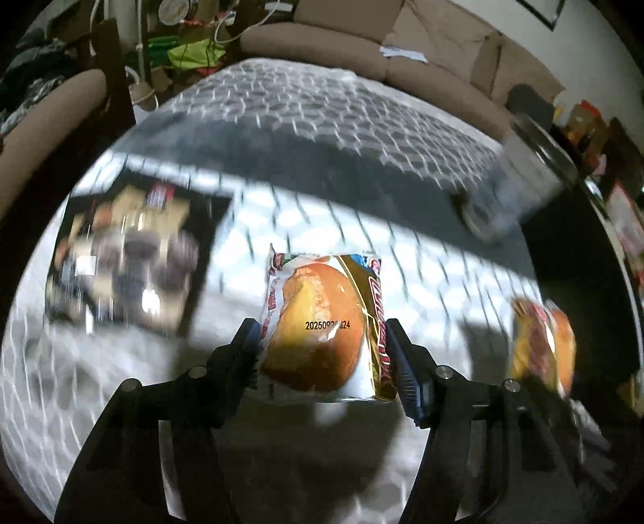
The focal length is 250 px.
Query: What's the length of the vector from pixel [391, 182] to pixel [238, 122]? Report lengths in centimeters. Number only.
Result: 18.4
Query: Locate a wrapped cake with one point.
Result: [322, 335]
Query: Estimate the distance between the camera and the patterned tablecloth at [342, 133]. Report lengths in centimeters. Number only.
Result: 26.8
